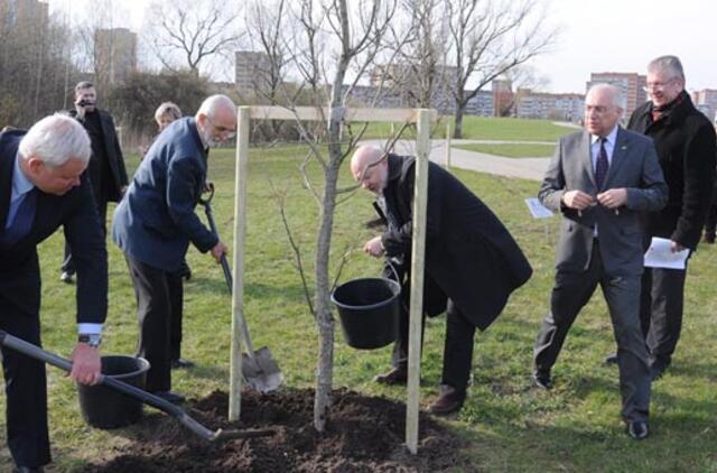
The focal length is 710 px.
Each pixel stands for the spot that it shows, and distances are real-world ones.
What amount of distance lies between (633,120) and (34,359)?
13.5ft

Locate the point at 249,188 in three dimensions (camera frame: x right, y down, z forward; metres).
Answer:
(-2.47, -1.08, 16.02)

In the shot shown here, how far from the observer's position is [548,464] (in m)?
3.74

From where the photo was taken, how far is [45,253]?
29.1ft

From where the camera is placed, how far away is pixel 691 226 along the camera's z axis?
4527 millimetres

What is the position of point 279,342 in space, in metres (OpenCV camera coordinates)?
(-0.64, 0.85, 5.70)

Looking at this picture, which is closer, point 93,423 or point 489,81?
point 93,423

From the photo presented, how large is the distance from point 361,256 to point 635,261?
17.2 ft

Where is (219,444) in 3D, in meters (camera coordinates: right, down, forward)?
(-0.72, 1.07, 3.64)

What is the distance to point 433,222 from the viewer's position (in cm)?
403

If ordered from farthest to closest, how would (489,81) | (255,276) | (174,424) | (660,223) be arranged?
(489,81) → (255,276) → (660,223) → (174,424)

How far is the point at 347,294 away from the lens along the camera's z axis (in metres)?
4.25

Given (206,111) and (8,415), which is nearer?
(8,415)

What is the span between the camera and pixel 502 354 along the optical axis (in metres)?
5.42

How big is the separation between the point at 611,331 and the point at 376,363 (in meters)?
2.18

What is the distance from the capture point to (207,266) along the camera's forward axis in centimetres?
836

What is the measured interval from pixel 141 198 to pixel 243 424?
144 cm

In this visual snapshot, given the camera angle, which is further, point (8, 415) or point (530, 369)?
point (530, 369)

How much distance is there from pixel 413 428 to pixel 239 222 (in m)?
1.40

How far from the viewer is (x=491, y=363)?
5227 mm

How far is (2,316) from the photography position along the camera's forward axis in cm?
321

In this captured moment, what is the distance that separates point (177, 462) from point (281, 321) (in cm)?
283

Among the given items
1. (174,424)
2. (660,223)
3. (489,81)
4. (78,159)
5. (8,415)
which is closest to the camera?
(78,159)
